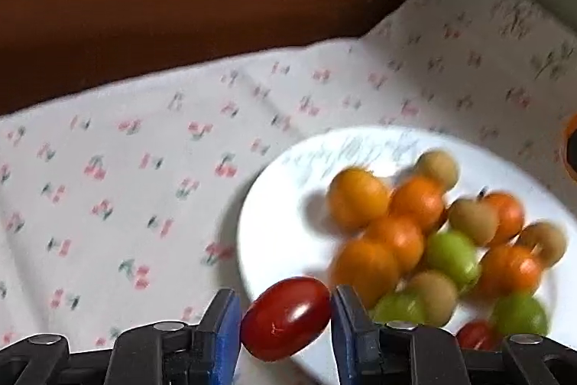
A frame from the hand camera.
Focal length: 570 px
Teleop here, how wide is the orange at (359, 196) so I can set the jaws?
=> Around 1.3 in
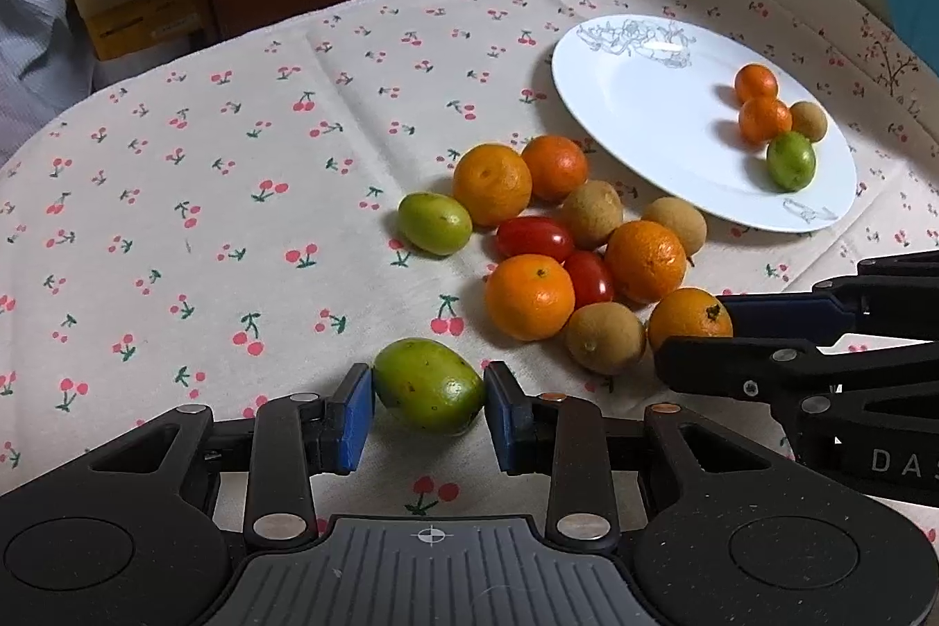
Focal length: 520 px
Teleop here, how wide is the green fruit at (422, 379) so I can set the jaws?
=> Around 1.3 in
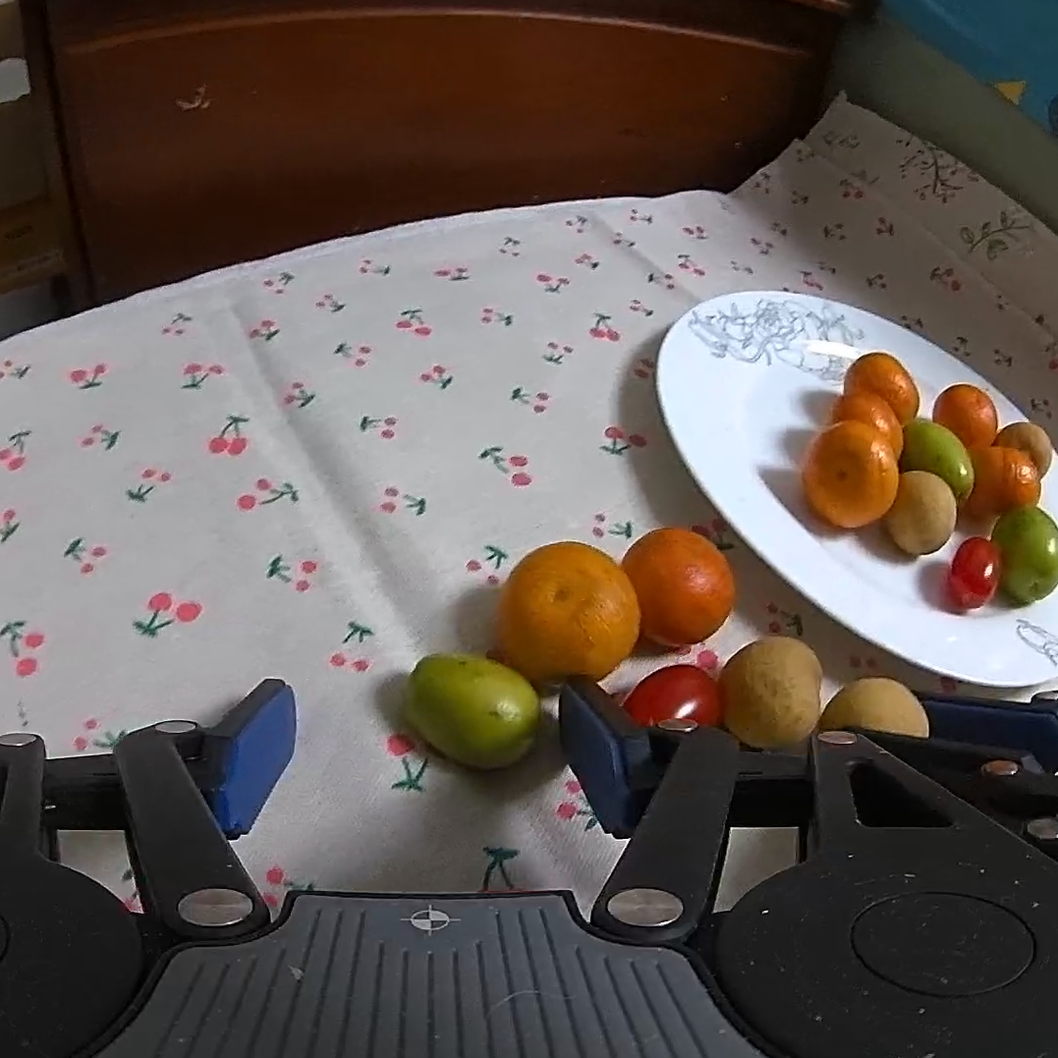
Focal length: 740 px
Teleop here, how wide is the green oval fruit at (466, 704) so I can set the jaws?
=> Around 1.2 in
